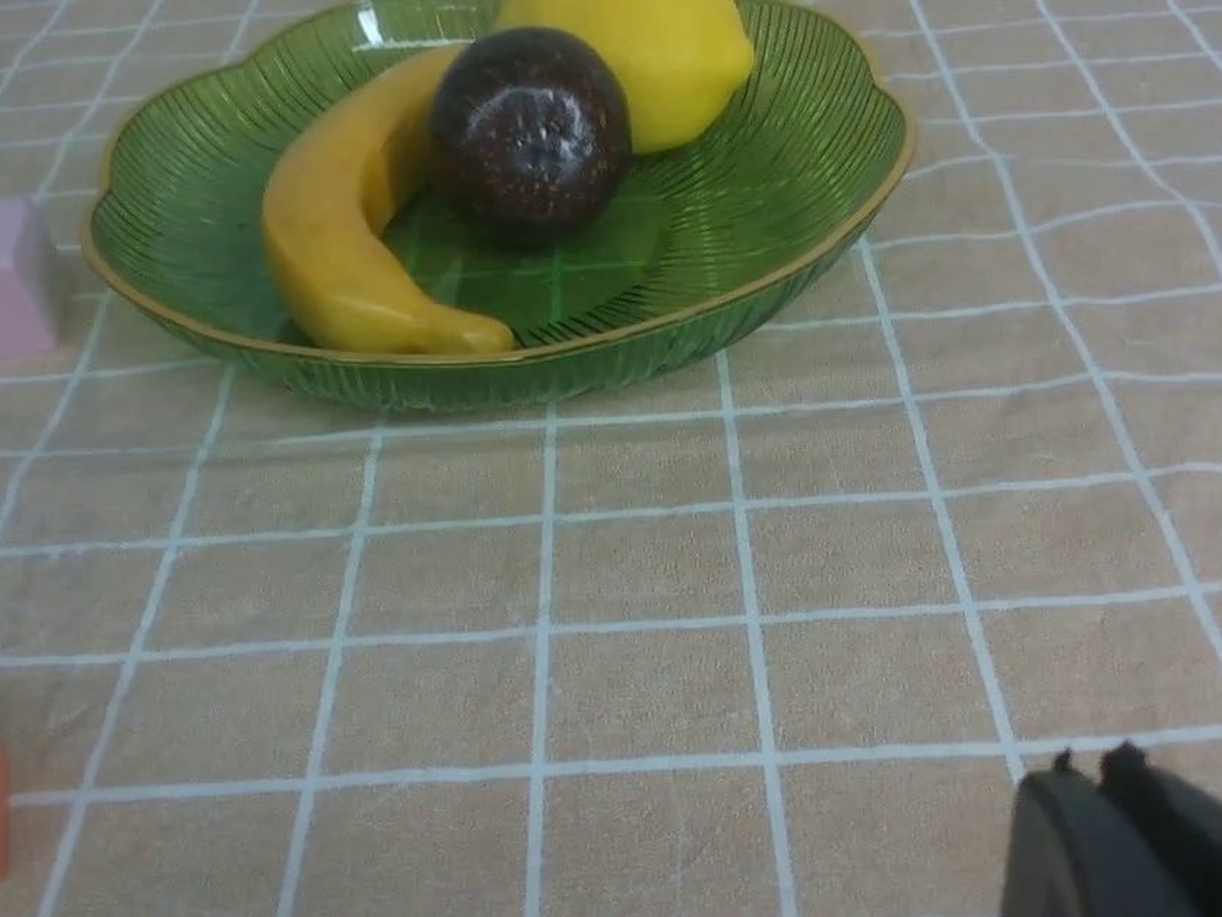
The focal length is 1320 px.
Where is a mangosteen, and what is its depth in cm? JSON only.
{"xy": [533, 148], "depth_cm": 38.9}
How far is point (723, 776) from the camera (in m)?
0.269
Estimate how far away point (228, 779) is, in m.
0.281
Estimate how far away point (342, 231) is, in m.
0.376
